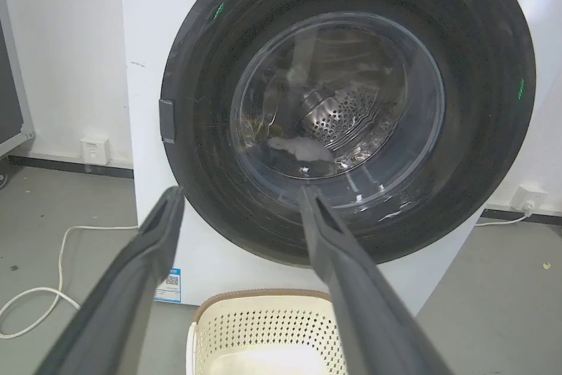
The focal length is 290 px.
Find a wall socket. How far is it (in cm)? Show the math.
Position in the image: (530, 196)
Opposite edges: (522, 211), (536, 184)
Size in pixels = sqrt((536 - 522)**2 + (211 - 184)**2) = 30 px
Actual size ~ 11.9 cm
Distance = focal length * actual size / size in pixels = 290 * 11.9 / 30 = 115.0 cm
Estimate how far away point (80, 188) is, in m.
1.074
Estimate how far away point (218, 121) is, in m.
0.436
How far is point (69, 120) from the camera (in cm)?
106.9
